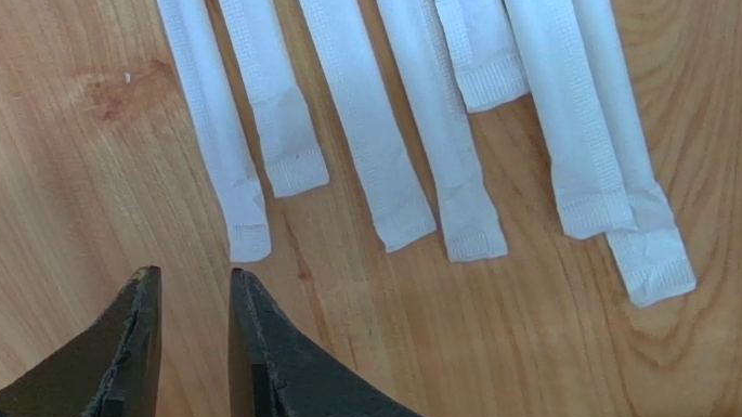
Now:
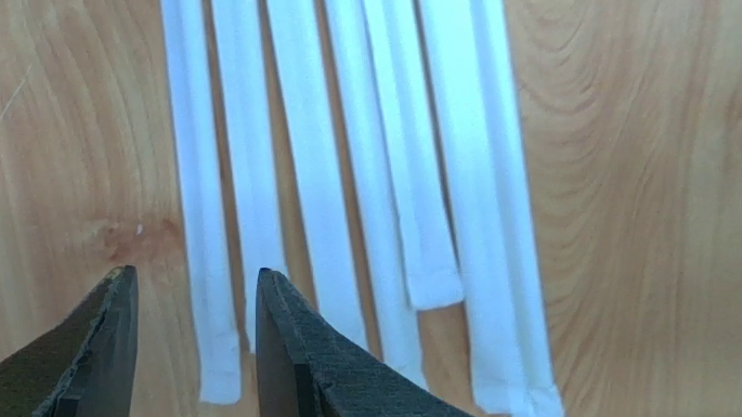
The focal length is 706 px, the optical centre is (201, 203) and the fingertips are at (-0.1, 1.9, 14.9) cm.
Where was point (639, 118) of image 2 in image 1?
out of view
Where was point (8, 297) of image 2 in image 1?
[10, 182]
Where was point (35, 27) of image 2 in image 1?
out of view
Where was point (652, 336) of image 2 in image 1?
out of view
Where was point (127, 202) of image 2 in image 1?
[107, 47]
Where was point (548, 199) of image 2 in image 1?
out of view
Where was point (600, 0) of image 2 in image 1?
out of view
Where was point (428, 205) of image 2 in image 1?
out of view
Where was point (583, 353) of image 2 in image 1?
[692, 136]
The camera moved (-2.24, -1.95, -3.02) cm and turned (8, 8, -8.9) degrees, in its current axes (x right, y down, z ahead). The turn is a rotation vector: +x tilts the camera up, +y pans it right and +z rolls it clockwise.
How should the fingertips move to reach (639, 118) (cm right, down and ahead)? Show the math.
In image 1: out of view, so can't triangulate
Estimated depth: about 17.7 cm
Right of the camera = (x - centre x) * depth / focal length = (639 - 201) * 17.7 / 706 = 11.0 cm
Down from the camera = (y - centre y) * depth / focal length = (118 - 203) * 17.7 / 706 = -2.1 cm
From the fingertips = (right, down, depth) - fingertips = (11.0, -2.1, 17.7) - (-0.1, 1.9, 14.9) = (11.1, -4.0, 2.8) cm
Between the fingers? no
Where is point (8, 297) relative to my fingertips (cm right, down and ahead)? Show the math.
In image 1: (10, 182)
Lens distortion: small
Corrected for the turn = (10, 182) rotated by (-8, -8, 8.9) degrees = (-103, 243)
Disparity in x = -103 - 8 = -111 px
Pixels from centre = -103 - 201 = -304 px
Depth = (focal length * move right - pixels from centre * move ahead) / disparity = (706 * (-2.24) - (-304) * (-3.02)) / (-111) = (-1581.44 - 918.08) / (-111) = -2499.52 / (-111) = 22.5 cm
Right of the camera = (x - centre x) * depth / focal length = (8 - 201) * 22.5 / 706 = -6.2 cm
Down from the camera = (y - centre y) * depth / focal length = (297 - 203) * 22.5 / 706 = 3.0 cm
From the fingertips = (right, down, depth) - fingertips = (-6.2, 3.0, 22.5) - (-0.1, 1.9, 14.9) = (-6.1, 1.1, 7.6) cm
Between the fingers? no
